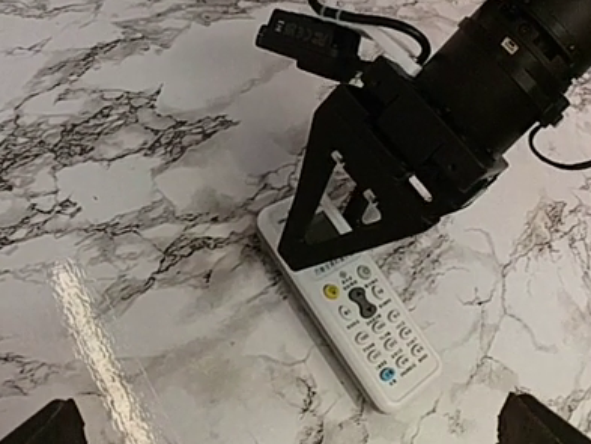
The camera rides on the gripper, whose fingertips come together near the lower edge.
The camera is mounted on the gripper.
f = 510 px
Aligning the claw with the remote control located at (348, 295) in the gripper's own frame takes 0.031 meters to the right and 0.080 meters down.
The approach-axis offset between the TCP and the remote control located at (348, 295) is 0.149 meters.
